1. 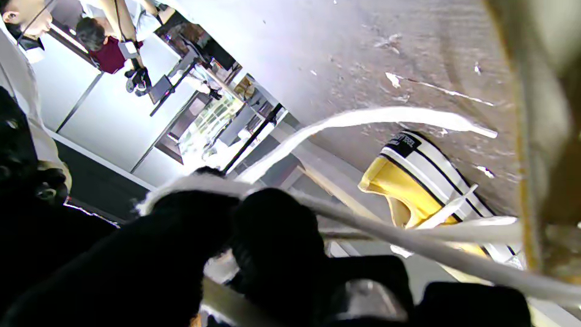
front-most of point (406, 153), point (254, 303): Point (254, 303).
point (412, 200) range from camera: 29.0 cm.
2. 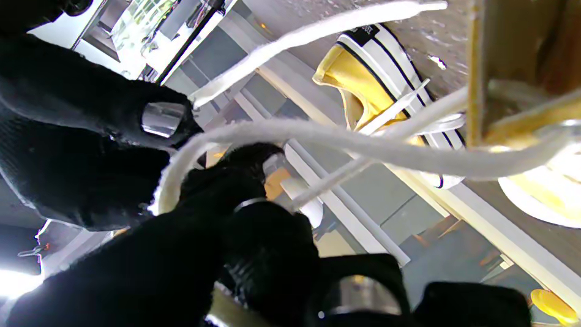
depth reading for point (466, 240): 45.4 cm.
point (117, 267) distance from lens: 6.3 cm.
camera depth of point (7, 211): 308.1 cm.
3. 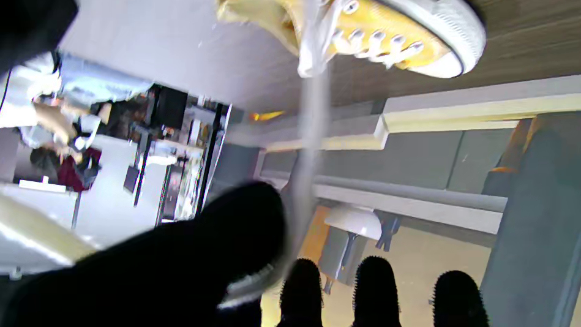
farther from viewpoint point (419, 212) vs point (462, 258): Point (419, 212).
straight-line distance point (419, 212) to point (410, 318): 13.8 cm.
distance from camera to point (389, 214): 48.5 cm.
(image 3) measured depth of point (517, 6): 26.7 cm.
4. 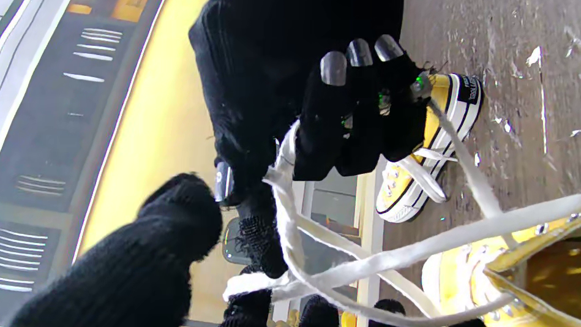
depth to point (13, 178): 58.3 cm.
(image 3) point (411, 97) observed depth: 50.8 cm.
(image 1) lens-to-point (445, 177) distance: 27.6 cm.
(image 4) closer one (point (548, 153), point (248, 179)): Point (248, 179).
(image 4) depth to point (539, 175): 22.1 cm.
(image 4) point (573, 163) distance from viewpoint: 19.5 cm.
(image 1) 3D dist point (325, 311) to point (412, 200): 25.3 cm.
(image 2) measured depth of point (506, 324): 6.2 cm.
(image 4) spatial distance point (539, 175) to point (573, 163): 2.7 cm.
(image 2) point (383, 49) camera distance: 27.5 cm.
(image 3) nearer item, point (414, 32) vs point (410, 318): Point (414, 32).
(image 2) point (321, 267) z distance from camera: 7.5 cm.
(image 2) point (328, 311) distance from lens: 6.2 cm.
